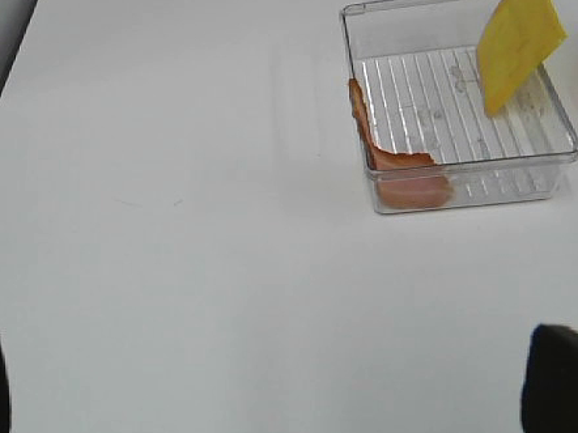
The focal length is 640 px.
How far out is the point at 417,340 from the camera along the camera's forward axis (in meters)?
0.388

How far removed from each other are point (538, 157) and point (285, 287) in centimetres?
17.8

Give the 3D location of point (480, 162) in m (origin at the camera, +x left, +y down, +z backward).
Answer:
(-0.120, -0.034, -0.412)

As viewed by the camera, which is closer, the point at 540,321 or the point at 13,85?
the point at 540,321

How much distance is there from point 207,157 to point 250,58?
0.408ft

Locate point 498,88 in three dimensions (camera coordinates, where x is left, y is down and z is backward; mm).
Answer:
(-157, -96, -491)

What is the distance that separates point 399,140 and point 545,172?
0.110 m

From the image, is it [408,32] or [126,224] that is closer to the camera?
[126,224]

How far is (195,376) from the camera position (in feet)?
1.265

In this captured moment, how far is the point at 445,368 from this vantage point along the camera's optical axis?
1.232ft

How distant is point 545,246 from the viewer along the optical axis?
0.423 m

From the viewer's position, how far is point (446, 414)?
35.9 centimetres

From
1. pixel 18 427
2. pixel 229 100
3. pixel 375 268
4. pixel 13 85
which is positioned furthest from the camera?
pixel 13 85

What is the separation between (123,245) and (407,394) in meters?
0.217

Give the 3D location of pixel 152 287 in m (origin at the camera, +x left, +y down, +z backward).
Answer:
(0.091, 0.047, -0.429)

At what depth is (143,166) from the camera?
50.0 cm

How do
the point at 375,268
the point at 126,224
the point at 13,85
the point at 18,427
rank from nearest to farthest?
the point at 18,427, the point at 375,268, the point at 126,224, the point at 13,85

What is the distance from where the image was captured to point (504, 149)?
18.78 inches

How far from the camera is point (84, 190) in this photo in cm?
49.0

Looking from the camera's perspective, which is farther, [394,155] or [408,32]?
[408,32]

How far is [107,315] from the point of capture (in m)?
0.417

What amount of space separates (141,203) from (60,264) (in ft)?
0.237

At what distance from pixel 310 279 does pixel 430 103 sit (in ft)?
0.618
